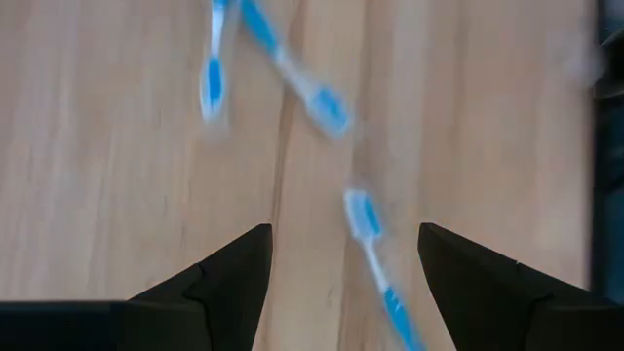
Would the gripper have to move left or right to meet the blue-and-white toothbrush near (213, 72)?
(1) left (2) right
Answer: 1
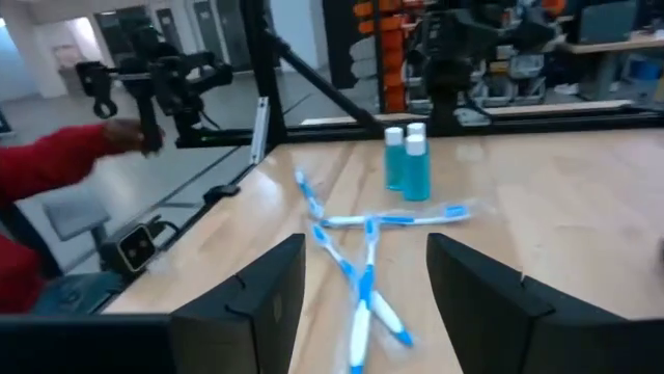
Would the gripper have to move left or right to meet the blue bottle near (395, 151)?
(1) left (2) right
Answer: 2
